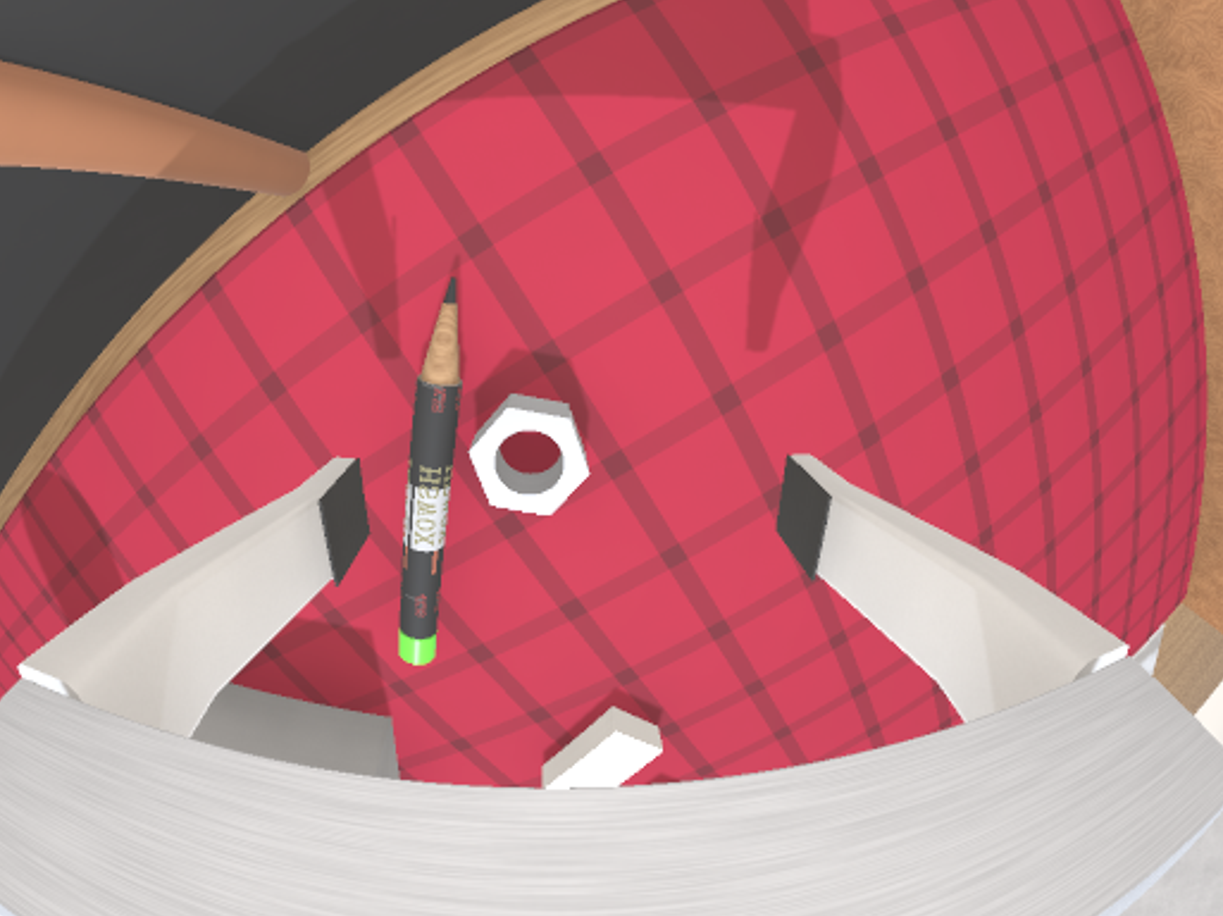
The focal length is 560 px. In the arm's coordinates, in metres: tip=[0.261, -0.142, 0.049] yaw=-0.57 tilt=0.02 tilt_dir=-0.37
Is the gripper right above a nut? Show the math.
Nut: at (518, 483)
Going straight down, the gripper lands at: (570, 457)
Error right in the image ≈ -0.016 m
Error up in the image ≈ -0.012 m
Image right, in the arm's axes = (cos(yaw), sin(yaw)) = (cos(-0.57), sin(-0.57)) = (0.842, -0.540)
Image up, in the arm's axes = (-sin(yaw), cos(yaw)) = (0.540, 0.842)
Move = error right × image right + error up × image up = -0.016 × (0.842, -0.540) + (-0.012) × (0.540, 0.842) = (-0.020, -0.001) m
Goal = tip + move = (0.261, -0.142) + (-0.020, -0.001) = (0.241, -0.143) m
Length of the move = √((-0.020)² + (-0.001)²) = 0.02002 m
Lined up (within 0.02 m)? 0.02002 ≥ 0.02, so no
